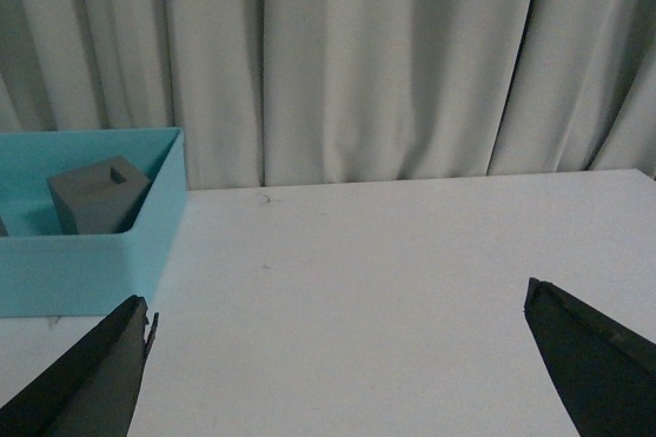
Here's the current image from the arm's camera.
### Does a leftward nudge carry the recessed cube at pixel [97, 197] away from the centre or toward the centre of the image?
away from the centre

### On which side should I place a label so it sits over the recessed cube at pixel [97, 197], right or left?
left

